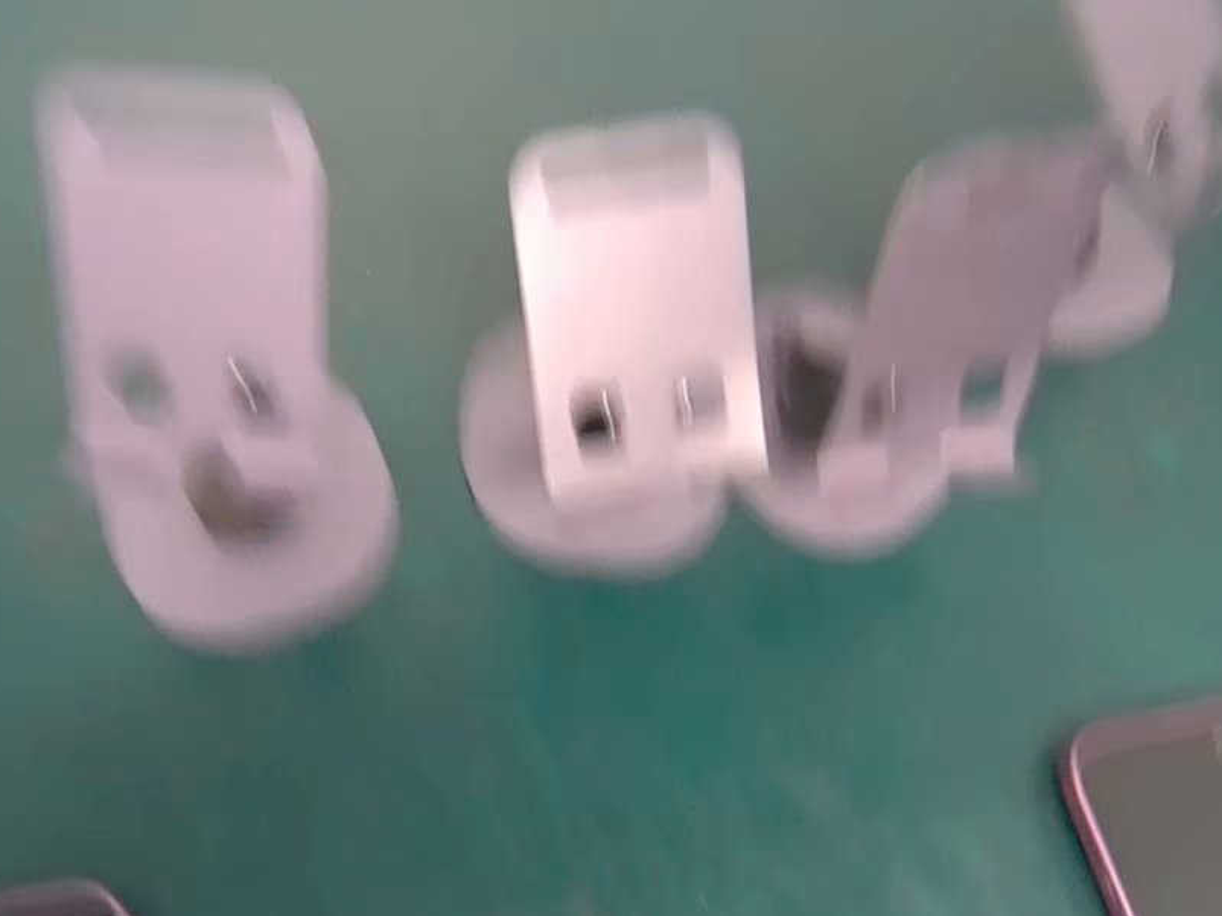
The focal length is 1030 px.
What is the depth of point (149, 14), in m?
0.407
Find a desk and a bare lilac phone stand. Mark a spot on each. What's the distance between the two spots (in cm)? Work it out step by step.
Desk: pixel (632, 784), depth ≈ 27.7 cm
Bare lilac phone stand: pixel (213, 358), depth ≈ 24.2 cm
Difference across the image ≈ 14.5 cm
Depth difference = 27.7 − 24.2 = 3.5 cm
Total distance = √(difference across the image² + depth difference²) = √(14.5² + 3.5²) = 14.9 cm
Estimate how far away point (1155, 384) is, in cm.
34.0
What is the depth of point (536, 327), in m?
0.253
